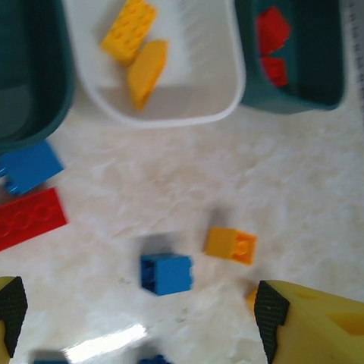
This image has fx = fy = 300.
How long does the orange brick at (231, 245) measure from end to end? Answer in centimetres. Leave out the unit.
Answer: 4.9
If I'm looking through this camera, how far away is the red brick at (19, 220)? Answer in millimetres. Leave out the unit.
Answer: 223
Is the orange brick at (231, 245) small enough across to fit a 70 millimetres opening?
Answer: yes
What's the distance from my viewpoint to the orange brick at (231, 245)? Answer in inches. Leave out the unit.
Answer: 11.5
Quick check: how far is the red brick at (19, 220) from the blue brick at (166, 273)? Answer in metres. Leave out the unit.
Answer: 0.133
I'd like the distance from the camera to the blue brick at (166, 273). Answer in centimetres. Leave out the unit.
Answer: 26.6
